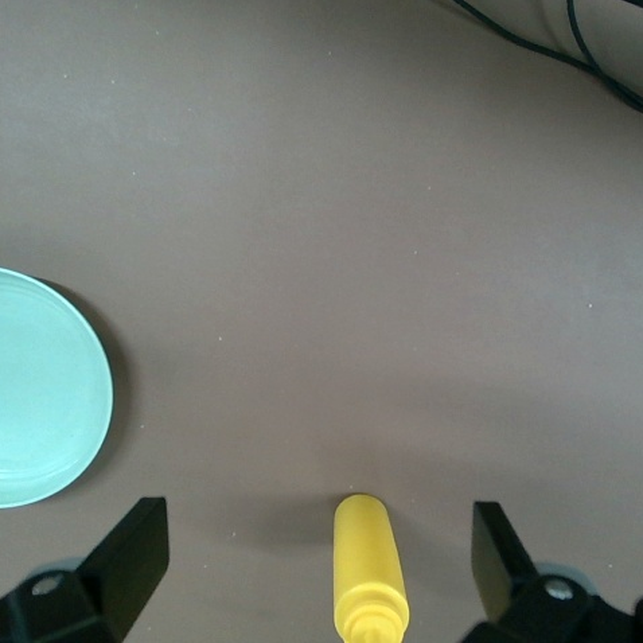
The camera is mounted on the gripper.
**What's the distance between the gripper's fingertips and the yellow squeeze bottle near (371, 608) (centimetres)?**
approx. 19.6 centimetres

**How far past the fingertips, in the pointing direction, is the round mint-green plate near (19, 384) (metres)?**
approx. 0.270 metres

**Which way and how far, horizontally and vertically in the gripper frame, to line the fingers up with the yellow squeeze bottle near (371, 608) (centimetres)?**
right 2.1 centimetres, down 13.5 centimetres

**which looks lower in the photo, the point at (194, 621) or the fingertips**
the point at (194, 621)

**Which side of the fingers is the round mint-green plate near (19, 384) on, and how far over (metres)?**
left 0.271 metres

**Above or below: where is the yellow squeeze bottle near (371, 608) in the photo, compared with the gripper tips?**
below

